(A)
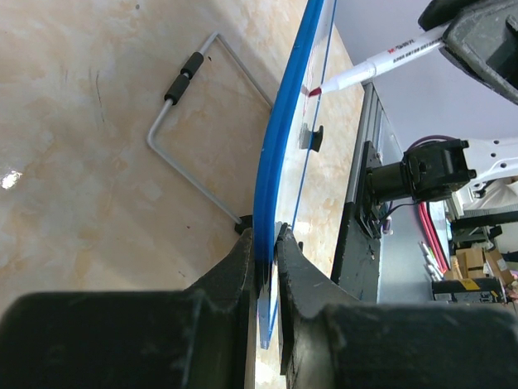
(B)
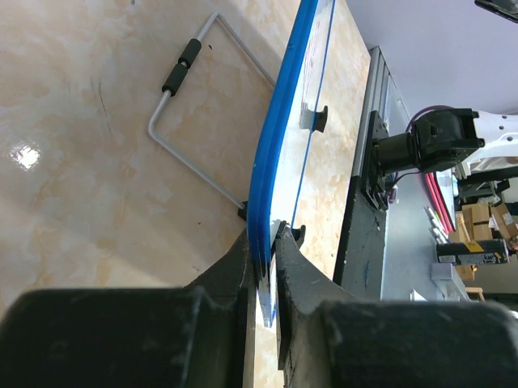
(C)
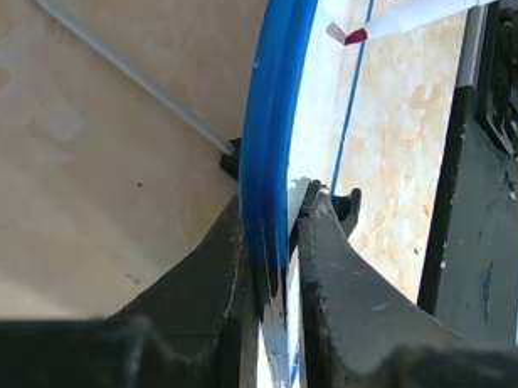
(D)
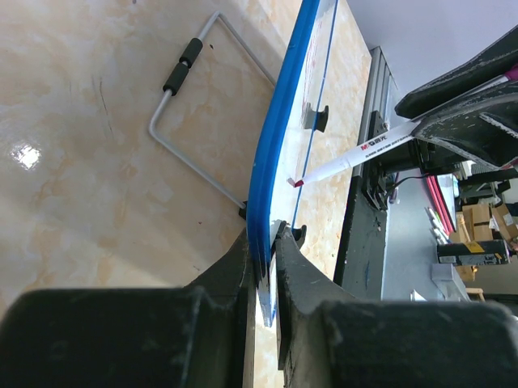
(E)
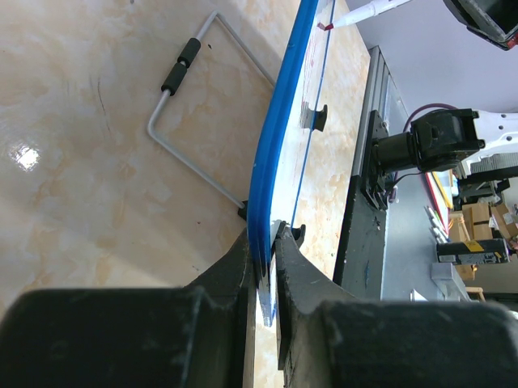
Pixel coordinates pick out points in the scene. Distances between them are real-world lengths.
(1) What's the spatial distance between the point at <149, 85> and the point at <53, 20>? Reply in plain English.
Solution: My estimate is 6.2 cm.
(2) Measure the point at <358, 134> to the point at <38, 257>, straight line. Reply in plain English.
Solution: It's about 49.9 cm.
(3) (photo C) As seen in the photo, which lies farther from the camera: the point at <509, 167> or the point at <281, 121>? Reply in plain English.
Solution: The point at <509, 167> is further away.
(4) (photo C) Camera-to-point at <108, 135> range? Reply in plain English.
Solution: Maybe 22.8 cm.
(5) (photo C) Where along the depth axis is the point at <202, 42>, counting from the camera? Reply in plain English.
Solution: Approximately 26.8 cm.
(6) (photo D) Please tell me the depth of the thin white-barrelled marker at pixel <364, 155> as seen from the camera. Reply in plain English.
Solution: I'd say 18.7 cm.
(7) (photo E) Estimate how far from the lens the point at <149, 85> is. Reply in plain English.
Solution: It's roughly 22.0 cm from the lens.
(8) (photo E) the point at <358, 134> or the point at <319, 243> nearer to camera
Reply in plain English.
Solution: The point at <319, 243> is closer to the camera.
